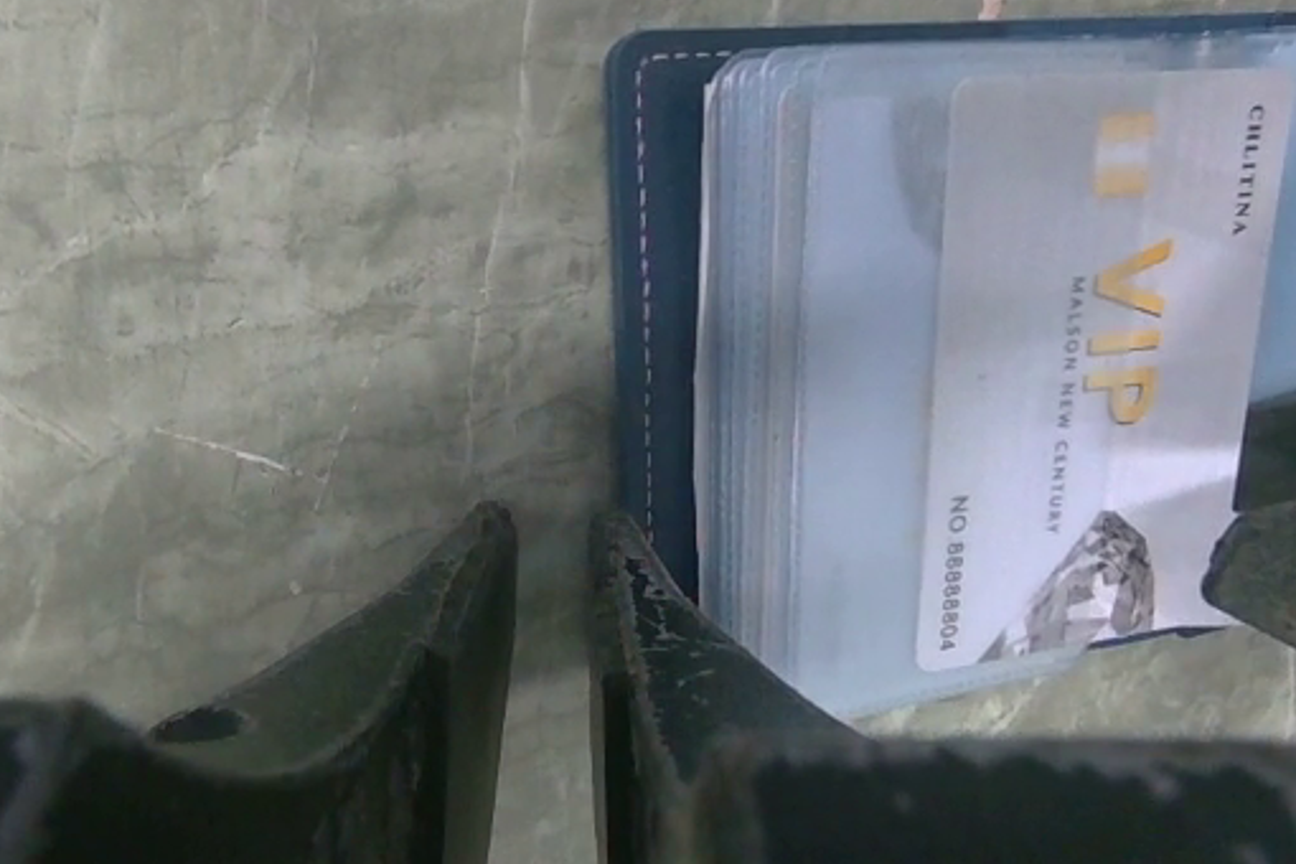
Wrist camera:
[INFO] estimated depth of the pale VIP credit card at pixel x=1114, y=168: 0.146 m
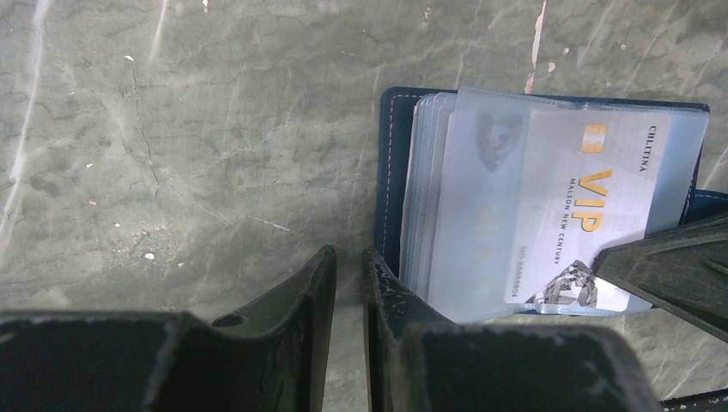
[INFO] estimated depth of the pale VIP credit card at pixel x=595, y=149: 0.148 m
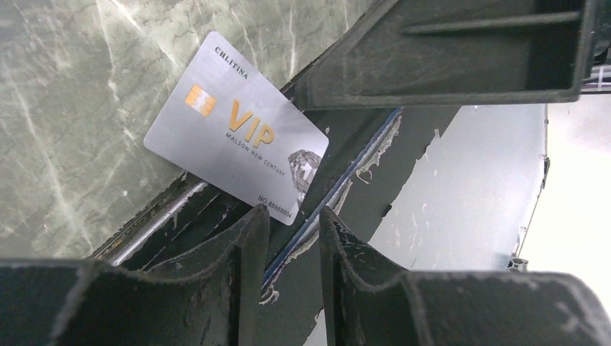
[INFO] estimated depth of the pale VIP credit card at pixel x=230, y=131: 0.135 m
